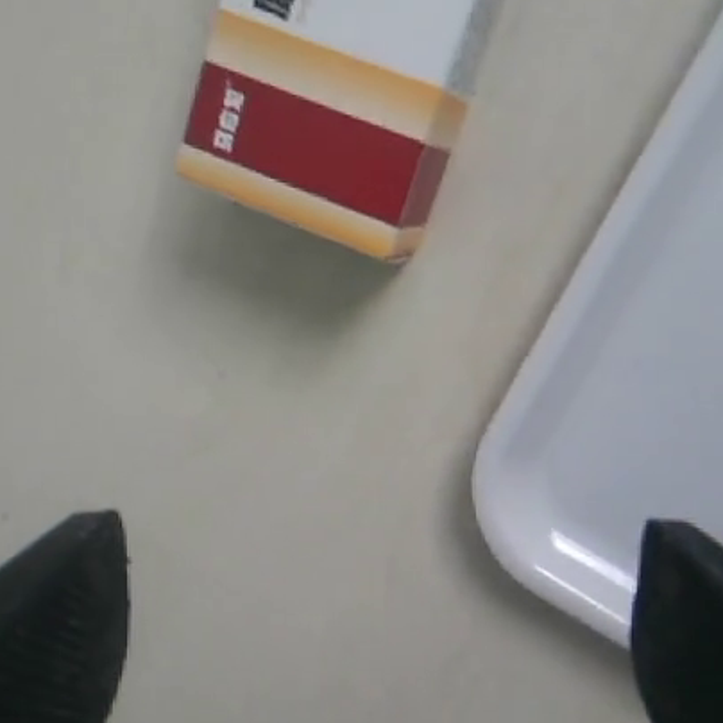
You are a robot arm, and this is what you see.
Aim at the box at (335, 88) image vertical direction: up
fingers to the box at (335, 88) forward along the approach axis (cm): 11.1
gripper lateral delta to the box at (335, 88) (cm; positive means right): -1.2
